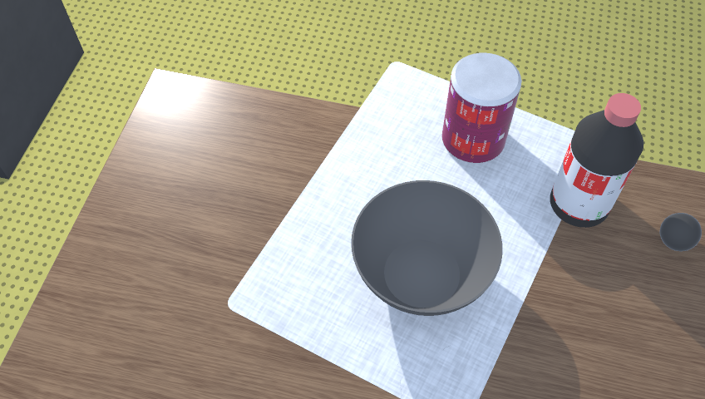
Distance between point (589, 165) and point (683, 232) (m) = 0.13
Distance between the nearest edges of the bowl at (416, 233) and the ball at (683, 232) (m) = 0.19
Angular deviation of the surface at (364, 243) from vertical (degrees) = 26
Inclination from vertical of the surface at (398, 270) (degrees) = 90
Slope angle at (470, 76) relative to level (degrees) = 0
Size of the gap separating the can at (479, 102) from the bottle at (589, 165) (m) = 0.07
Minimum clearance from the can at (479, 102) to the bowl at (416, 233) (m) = 0.08
